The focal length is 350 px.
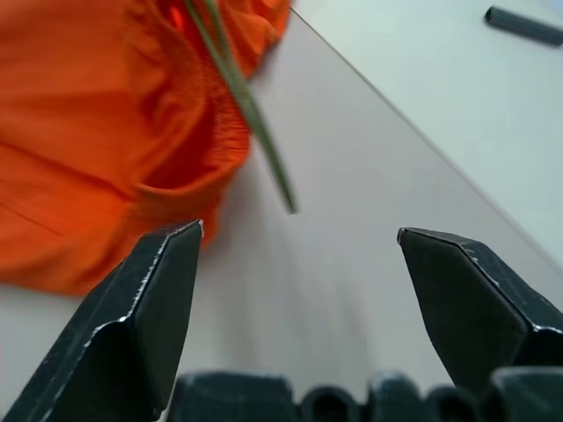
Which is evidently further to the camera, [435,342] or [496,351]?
[435,342]

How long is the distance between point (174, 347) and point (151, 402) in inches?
0.43

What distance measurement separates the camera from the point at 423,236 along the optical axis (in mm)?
90

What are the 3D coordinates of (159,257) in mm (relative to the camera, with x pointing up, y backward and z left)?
(-9, -69, 24)

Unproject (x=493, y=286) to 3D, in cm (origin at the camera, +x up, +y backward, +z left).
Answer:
(-1.4, -6.4, -3.9)

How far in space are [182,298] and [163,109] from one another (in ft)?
0.550

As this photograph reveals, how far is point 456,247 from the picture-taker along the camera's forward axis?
7.5 centimetres

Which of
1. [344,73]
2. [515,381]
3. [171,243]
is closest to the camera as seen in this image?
[515,381]

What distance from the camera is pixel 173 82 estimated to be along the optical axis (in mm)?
202

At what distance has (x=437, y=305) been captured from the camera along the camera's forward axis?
0.082 metres

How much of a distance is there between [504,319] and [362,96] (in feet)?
1.032

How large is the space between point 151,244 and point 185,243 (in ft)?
0.039

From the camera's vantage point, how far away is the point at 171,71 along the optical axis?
20.1 cm

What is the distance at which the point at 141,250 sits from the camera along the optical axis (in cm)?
7.2

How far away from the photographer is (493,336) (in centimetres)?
6.4

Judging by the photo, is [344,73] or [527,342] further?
[344,73]

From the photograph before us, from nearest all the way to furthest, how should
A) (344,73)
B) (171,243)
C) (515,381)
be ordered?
1. (515,381)
2. (171,243)
3. (344,73)

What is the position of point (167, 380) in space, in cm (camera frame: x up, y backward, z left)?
(-3.4, -6.9, 2.2)

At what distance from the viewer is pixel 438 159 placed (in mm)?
326

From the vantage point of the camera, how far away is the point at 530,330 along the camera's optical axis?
5.7 cm

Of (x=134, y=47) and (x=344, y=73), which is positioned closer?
(x=134, y=47)
